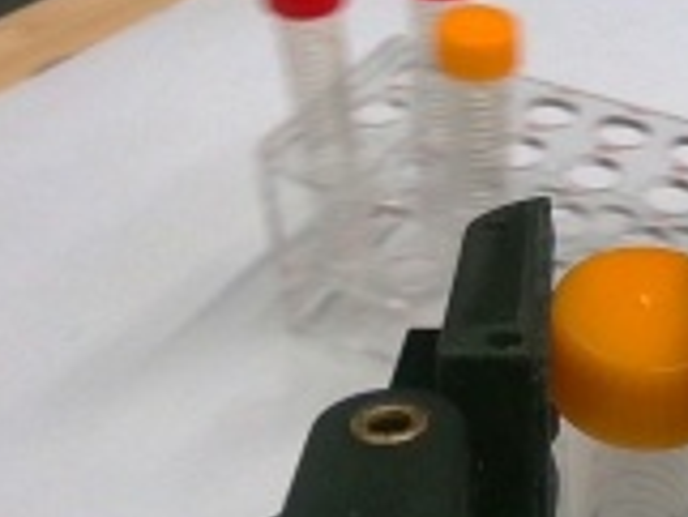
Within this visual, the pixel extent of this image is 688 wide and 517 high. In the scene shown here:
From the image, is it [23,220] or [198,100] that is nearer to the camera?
[23,220]

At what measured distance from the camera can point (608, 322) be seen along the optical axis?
3.33 inches

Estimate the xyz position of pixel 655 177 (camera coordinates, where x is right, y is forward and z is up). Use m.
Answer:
(0.089, 0.255, 0.023)

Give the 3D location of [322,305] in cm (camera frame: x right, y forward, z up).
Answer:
(-0.6, 31.9, -1.6)

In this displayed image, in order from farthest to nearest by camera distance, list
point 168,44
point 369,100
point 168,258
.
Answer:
point 168,44
point 168,258
point 369,100

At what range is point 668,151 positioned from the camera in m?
0.262

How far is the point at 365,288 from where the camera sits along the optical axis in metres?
0.300

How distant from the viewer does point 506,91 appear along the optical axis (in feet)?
0.747

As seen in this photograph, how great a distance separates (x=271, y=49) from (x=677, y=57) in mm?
199

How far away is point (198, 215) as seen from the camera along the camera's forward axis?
0.377 meters

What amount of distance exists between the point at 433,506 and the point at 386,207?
202 mm

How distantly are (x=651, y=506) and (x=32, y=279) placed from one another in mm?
296

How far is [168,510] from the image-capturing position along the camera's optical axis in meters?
0.276

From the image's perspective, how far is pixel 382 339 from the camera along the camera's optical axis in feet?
1.017

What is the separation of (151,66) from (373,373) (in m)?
0.228

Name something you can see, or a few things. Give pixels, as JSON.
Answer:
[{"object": "clear plastic rack", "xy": [506, 164]}, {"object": "clear test tube", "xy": [634, 442]}]

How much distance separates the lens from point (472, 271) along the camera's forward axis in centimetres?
8.9
